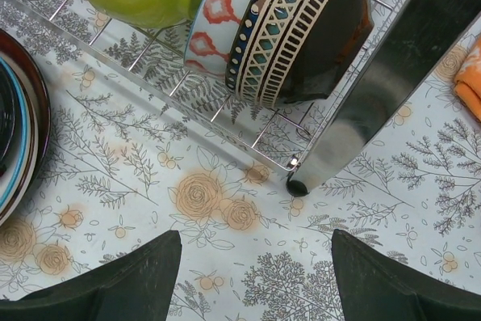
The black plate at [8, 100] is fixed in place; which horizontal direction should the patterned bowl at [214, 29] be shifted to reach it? left
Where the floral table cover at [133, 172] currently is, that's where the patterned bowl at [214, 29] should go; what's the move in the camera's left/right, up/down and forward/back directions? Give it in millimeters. left by 90 mm, down by 68 mm, forward by 118 mm
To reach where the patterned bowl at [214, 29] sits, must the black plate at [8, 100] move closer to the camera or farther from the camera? closer
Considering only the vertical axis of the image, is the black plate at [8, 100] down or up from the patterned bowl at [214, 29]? down
